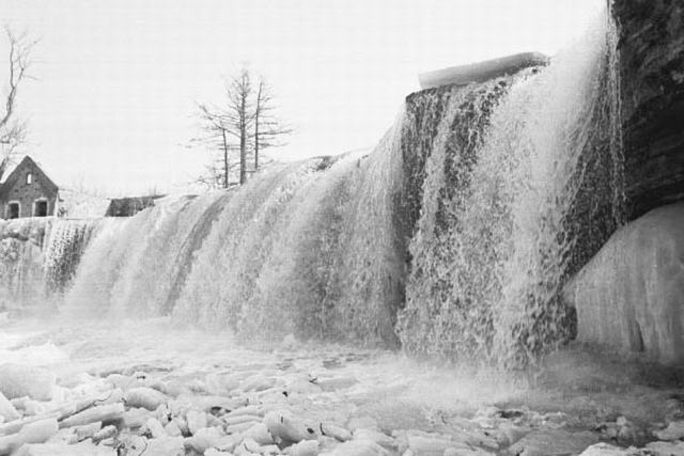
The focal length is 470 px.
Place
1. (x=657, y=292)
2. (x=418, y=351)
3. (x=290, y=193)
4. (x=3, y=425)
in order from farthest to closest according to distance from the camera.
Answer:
1. (x=290, y=193)
2. (x=418, y=351)
3. (x=657, y=292)
4. (x=3, y=425)

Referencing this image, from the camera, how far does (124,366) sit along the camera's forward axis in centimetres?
458

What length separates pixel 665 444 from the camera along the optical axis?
7.97ft

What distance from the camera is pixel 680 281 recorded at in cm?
305

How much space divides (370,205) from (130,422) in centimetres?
433

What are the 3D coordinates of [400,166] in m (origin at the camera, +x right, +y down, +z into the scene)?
(0.72, -0.77, 5.89)

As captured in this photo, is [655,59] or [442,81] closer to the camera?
[655,59]

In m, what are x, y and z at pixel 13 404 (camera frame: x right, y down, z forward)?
(-2.05, 1.10, 2.96)

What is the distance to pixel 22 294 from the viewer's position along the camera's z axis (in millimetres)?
13578

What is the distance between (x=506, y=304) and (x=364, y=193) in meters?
2.94

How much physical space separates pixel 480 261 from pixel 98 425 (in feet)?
11.6

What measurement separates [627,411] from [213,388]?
9.28 feet

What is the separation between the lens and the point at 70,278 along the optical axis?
43.8 ft

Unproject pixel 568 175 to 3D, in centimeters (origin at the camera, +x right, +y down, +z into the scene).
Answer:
(195, -45, 409)

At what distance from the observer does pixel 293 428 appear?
2576 millimetres

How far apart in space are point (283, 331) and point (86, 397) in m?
3.58

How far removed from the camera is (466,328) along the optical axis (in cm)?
470

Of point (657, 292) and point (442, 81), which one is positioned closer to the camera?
point (657, 292)

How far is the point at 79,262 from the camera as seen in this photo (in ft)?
44.1

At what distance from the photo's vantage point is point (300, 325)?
6816 millimetres

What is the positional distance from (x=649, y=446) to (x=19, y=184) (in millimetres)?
27321

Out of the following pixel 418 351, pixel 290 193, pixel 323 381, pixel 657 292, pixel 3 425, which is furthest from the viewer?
pixel 290 193

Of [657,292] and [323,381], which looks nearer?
[657,292]
